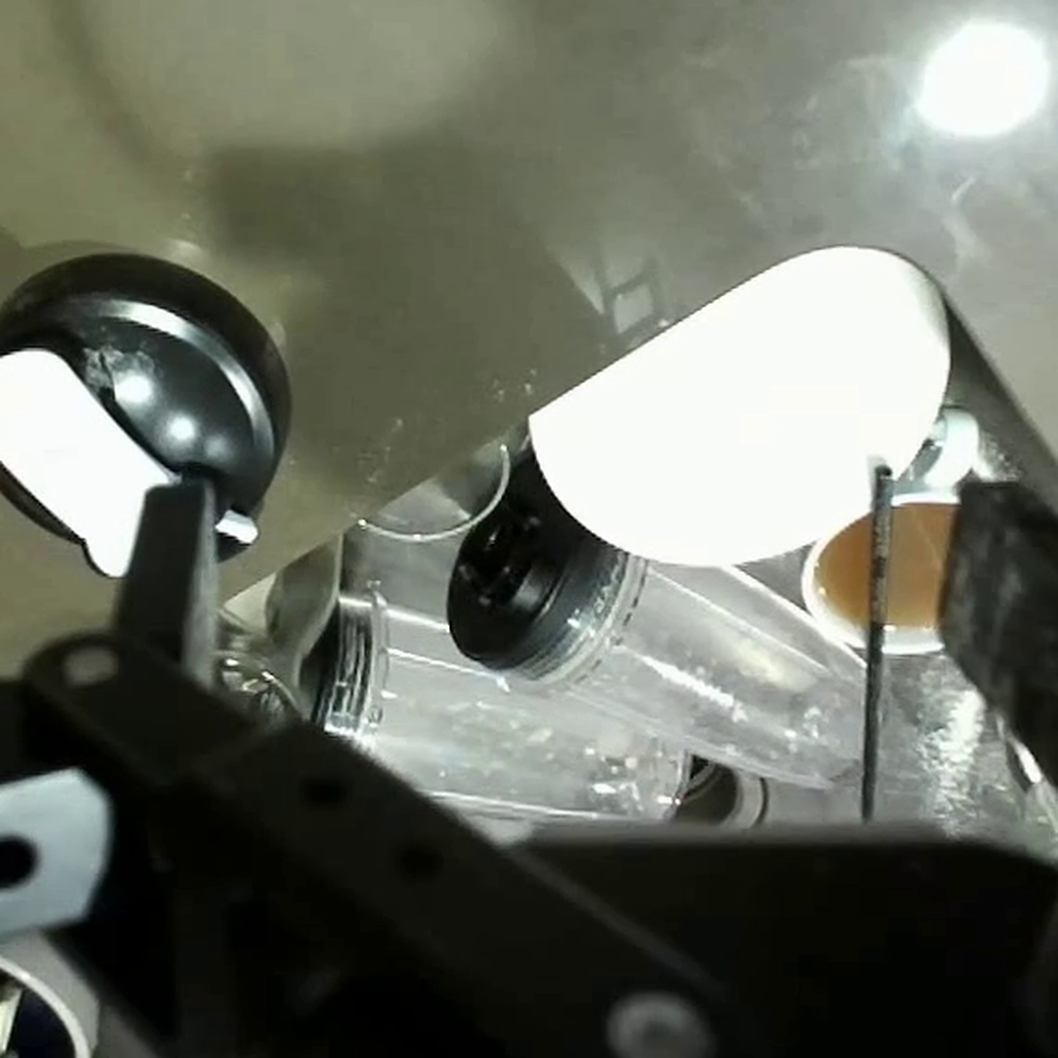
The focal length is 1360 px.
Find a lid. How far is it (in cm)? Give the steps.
Pixel: (150, 370)
Opposite edges: (2, 308), (259, 507)
Size in the image = √((259 − 2)² + (507 − 308)²) = 325 px
True size ≈ 9.4 cm
Depth = focal length × true size ÷ size in the image = 1360 × 9.4 ÷ 325 = 39.3 cm
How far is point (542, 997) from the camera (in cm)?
7.1
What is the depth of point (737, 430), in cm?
53.6
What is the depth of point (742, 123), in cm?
35.3
